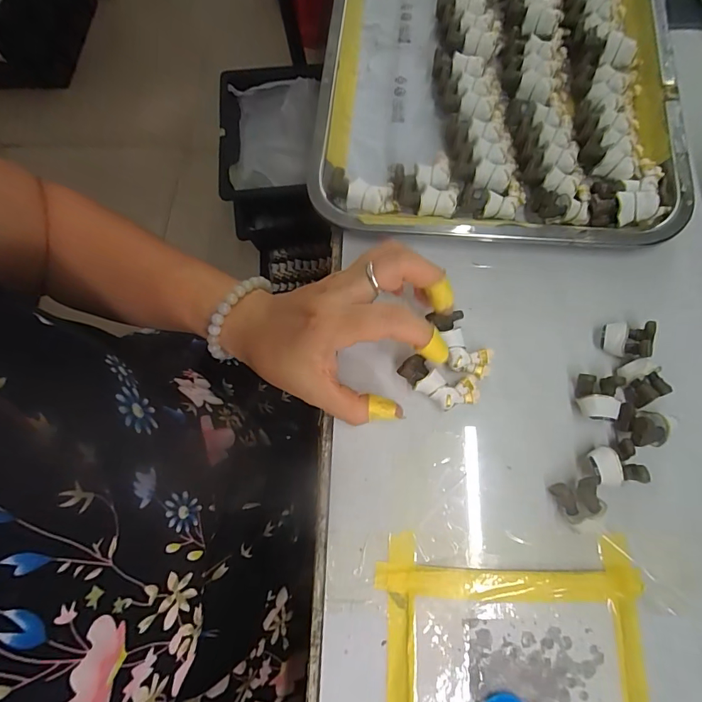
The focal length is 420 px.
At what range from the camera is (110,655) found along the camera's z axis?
0.201m

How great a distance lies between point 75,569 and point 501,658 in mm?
213

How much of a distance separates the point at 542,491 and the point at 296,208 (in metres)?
0.774

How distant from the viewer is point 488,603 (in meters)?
0.224

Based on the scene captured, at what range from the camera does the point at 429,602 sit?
0.747 ft

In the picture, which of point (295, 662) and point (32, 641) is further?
point (295, 662)

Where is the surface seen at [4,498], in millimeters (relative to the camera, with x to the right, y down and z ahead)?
(-133, 57, 175)

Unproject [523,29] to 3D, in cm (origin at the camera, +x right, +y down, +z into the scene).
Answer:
(13.6, -25.0, 31.4)

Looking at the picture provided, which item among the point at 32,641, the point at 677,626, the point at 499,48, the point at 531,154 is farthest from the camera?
the point at 499,48

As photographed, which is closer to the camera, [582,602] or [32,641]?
[32,641]

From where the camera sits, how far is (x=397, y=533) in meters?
0.243

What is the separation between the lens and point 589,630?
0.215 meters

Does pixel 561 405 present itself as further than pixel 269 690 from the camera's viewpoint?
No

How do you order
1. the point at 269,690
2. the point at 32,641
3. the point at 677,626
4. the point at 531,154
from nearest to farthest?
the point at 32,641, the point at 677,626, the point at 531,154, the point at 269,690

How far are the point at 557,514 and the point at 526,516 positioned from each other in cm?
1.8

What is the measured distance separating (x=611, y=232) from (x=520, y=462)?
16.3 cm

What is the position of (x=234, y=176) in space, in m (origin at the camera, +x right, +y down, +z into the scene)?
(-0.239, -0.368, 0.903)

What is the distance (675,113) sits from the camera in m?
0.282

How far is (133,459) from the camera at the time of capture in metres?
0.231

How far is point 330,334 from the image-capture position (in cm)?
21.9

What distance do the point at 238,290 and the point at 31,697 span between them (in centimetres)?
20.3

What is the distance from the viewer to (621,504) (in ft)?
0.755

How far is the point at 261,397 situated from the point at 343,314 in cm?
24.0
